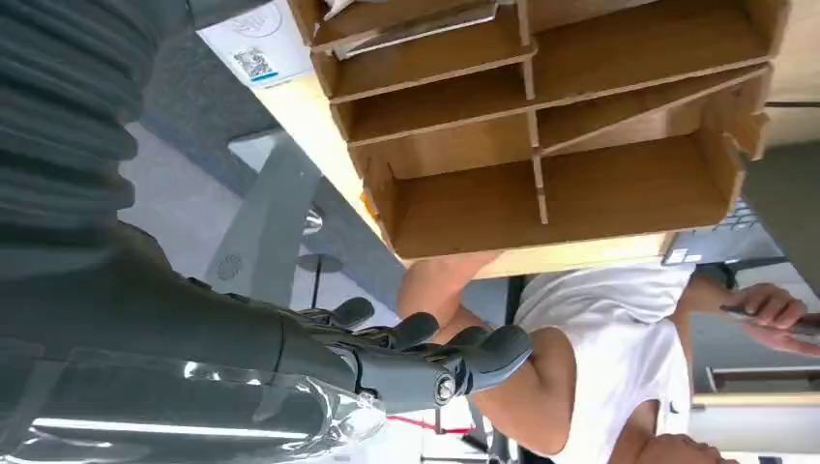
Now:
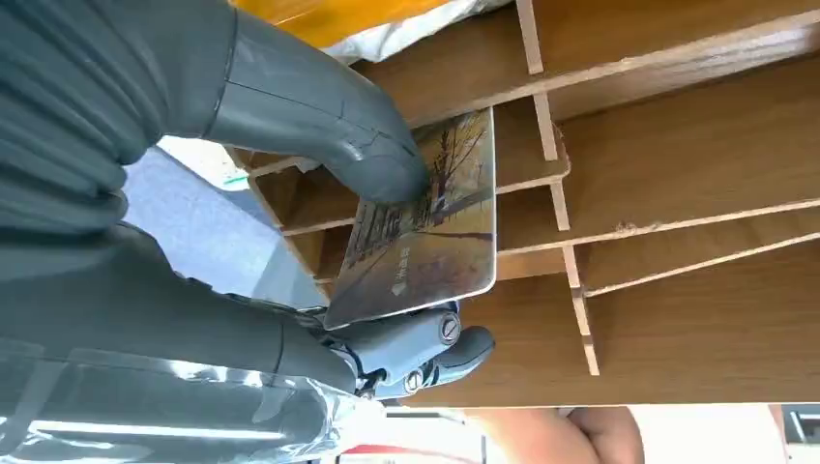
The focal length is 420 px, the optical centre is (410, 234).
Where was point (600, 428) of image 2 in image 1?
[542, 350]
